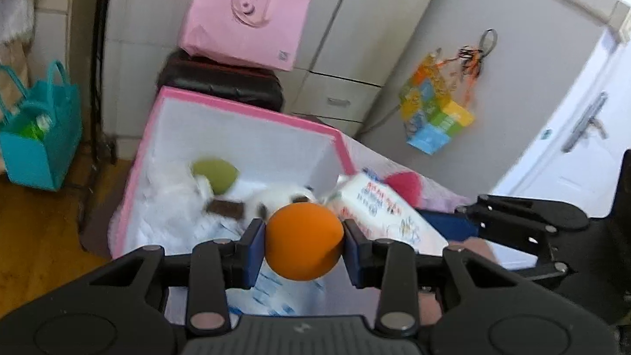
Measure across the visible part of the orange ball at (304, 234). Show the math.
Actual span ≈ 3.5 cm
Opposite edges: (304, 202), (304, 281)
Span in pixels = 281 − 202 = 79 px
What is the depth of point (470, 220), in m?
0.192
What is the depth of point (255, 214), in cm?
31.5
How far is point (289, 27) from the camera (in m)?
0.857
